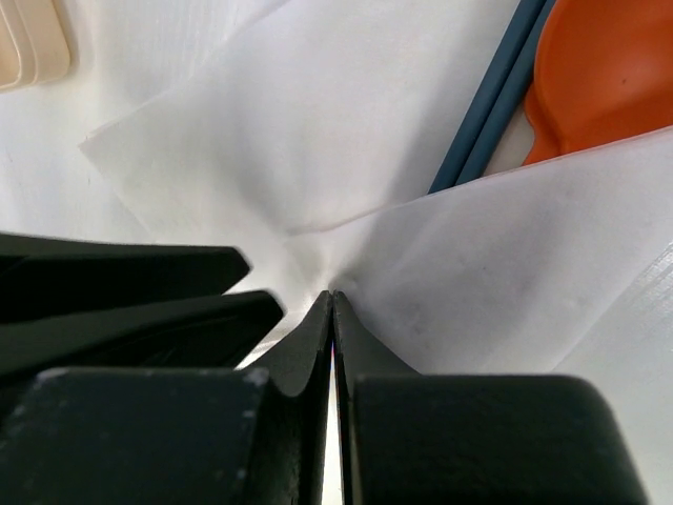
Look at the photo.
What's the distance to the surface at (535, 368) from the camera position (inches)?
roughly 4.9 in
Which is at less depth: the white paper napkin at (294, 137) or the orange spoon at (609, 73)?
the orange spoon
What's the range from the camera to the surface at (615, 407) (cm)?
roughly 11.9 cm
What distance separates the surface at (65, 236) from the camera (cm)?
roughly 23.0 cm
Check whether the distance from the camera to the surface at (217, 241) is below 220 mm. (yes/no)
yes
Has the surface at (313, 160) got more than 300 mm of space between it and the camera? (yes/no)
no
